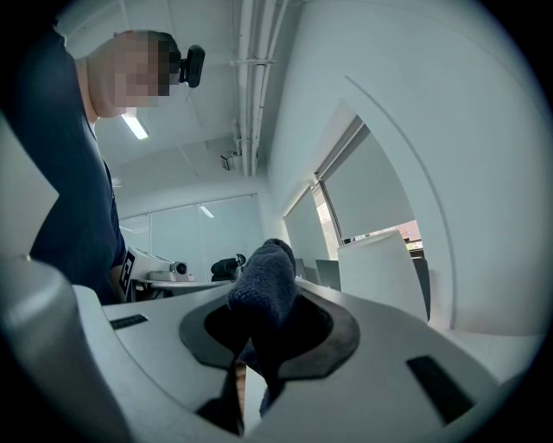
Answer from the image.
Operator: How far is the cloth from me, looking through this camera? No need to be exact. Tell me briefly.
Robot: The distance from the camera to the cloth is 0.06 metres.
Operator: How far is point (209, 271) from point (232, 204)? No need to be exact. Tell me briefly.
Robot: A string stretched from point (209, 271) to point (232, 204) would measure 1.44 metres.
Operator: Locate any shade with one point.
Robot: (381, 273)
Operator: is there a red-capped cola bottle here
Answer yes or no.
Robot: no
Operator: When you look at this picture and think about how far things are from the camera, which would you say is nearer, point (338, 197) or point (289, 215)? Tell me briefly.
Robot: Checking point (338, 197) against point (289, 215), the one with less depth is point (338, 197).
